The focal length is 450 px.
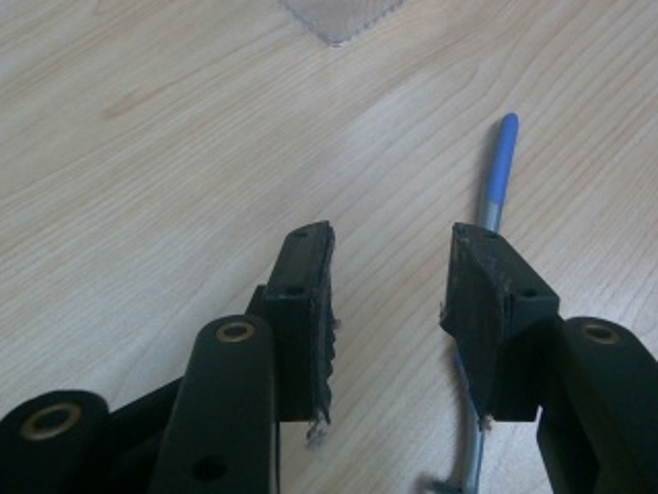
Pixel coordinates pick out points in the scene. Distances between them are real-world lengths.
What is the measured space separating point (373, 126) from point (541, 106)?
0.083 meters

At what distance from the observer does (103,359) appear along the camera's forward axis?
0.558 ft

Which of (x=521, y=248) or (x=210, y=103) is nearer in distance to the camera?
(x=521, y=248)

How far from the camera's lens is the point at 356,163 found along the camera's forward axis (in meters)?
0.198

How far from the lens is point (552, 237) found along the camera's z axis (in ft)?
0.610

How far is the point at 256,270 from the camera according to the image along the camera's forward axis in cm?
18.2

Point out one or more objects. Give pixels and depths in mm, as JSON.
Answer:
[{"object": "toothbrush", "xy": [500, 165], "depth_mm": 186}]

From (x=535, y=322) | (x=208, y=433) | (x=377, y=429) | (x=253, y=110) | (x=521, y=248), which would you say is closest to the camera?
(x=208, y=433)

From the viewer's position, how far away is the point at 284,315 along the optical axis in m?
0.077

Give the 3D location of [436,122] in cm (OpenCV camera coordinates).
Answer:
(5.1, -5.8, 20.5)

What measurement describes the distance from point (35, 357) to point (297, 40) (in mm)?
179

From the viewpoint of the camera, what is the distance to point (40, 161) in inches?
7.82

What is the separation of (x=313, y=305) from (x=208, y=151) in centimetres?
14.3

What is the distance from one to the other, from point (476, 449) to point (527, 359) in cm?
9.8

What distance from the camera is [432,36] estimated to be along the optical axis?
0.223 metres

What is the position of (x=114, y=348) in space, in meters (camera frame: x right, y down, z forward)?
(-0.081, 0.038, 0.171)

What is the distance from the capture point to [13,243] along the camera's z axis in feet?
0.609

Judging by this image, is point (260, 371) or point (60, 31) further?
point (60, 31)
